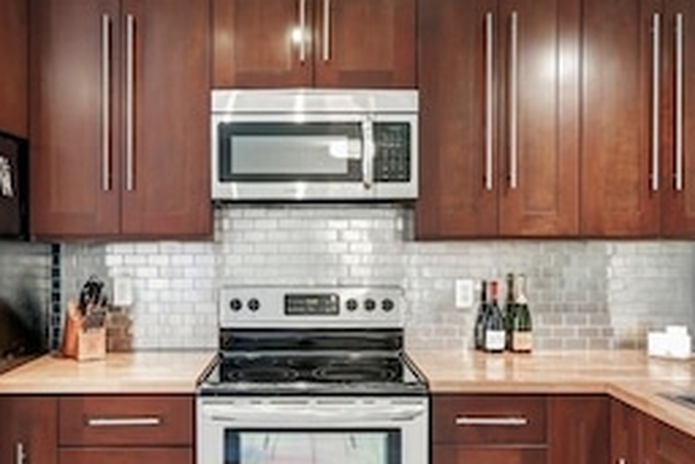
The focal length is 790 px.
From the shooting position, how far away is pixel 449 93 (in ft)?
10.1

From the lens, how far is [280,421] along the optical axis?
263cm

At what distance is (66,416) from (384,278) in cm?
139

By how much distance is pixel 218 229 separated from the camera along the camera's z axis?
331 centimetres

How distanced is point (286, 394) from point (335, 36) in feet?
4.47

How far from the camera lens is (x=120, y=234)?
301cm

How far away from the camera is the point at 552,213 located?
310cm

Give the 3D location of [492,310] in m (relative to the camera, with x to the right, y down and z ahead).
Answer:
(0.59, 0.33, 3.31)

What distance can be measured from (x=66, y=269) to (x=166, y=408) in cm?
95

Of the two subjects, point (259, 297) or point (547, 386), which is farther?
point (259, 297)

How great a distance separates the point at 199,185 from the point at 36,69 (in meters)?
0.77

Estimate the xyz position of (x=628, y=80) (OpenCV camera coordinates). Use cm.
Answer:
(107, -58, 311)

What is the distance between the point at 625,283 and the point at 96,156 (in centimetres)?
224

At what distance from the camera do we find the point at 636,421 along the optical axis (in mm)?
2563

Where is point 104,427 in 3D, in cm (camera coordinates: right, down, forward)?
(-84, 67, 266)

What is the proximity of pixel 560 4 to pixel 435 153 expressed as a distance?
741 millimetres

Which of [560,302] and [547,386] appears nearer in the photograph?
[547,386]

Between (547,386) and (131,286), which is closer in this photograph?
(547,386)

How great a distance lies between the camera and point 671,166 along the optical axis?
10.2 feet

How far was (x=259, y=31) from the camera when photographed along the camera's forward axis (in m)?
3.02

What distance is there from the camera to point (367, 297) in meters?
3.26
